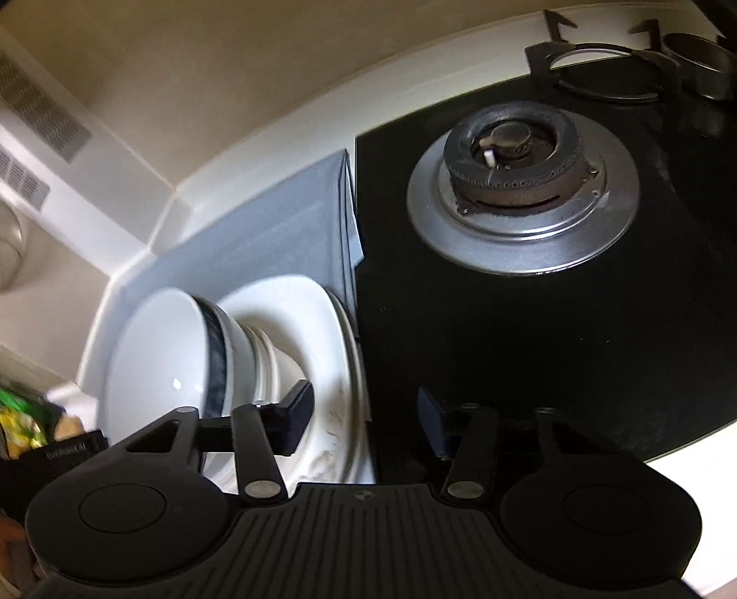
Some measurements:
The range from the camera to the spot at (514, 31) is 0.321 m.
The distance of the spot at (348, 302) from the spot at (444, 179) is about 0.140 m.
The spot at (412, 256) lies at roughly 0.272 m from the camera.
